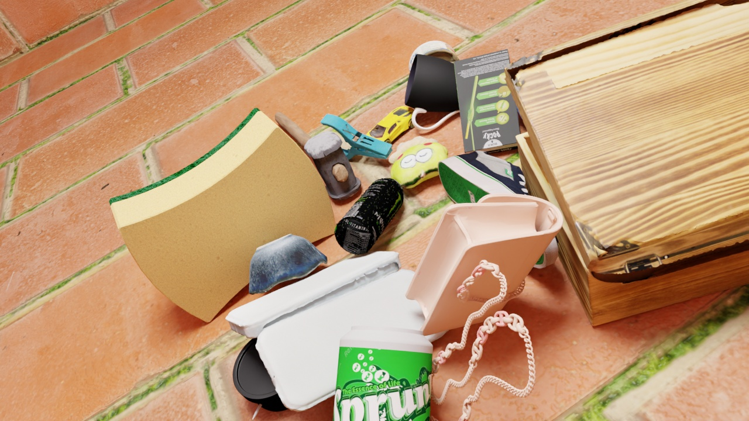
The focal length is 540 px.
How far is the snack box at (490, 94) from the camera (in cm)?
79.0
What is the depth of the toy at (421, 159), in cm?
79.9
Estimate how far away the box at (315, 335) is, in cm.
59.7
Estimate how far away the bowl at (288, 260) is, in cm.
69.4
